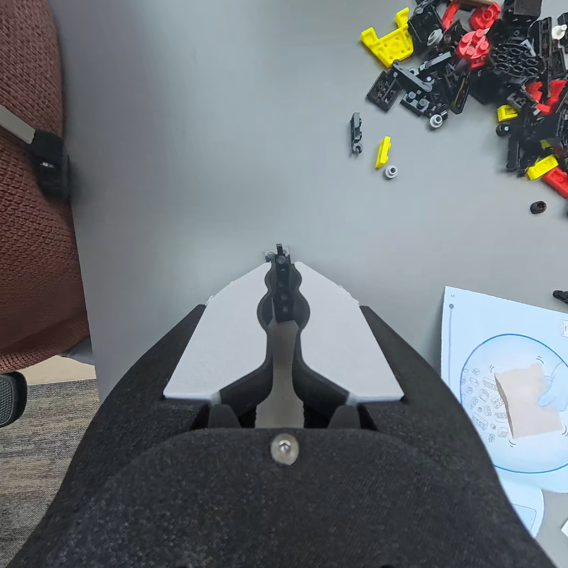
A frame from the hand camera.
Input: How far is the surface at (435, 531) located from the surface at (249, 147), in cm? Return JSON.
Output: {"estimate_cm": 17.8}
Input: Is the surface at (329, 103) nearer to the camera than the surface at (435, 531), or the other way round? Return JSON.
Output: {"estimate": "surface at (435, 531)"}
Input: Straight-line distance, the surface at (268, 415) to the surface at (38, 101), in cm? Return JSON.
Output: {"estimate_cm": 23.0}
Input: What's nearer the camera in this picture, the surface at (87, 353) or the surface at (249, 147)? Return JSON.
Output: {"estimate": "surface at (249, 147)"}
